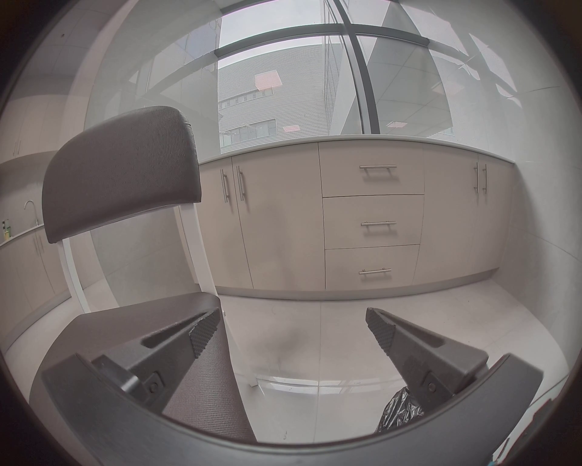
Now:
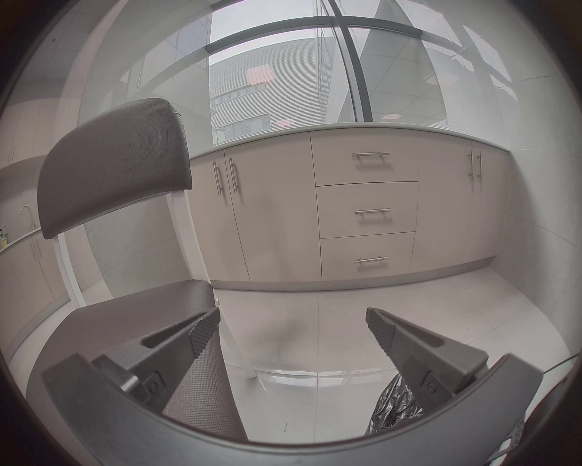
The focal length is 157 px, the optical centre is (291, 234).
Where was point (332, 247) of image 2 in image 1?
[336, 257]
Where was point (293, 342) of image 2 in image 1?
[295, 351]
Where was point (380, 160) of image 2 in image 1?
[387, 173]
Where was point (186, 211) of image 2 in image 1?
[195, 225]
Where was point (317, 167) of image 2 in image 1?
[324, 178]
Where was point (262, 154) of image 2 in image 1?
[270, 163]
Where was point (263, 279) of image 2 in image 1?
[267, 287]
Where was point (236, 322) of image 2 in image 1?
[238, 329]
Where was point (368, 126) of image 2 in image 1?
[376, 139]
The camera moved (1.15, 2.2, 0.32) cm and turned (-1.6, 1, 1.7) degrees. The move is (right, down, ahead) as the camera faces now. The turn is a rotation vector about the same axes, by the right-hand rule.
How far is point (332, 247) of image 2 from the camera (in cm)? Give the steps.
In image 1: (336, 257)
Lens distortion: small
Without the rotation = (336, 257) rotated by (1.6, -1, -1.7) degrees = (333, 251)
Shift in y = 251 − 247 = 4 px, too small to triangulate
Depth by eye ≈ 68.5 cm
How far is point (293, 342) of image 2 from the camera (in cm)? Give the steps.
In image 1: (295, 351)
Lens distortion: too large to triangulate
Depth by eye ≈ 55.1 cm
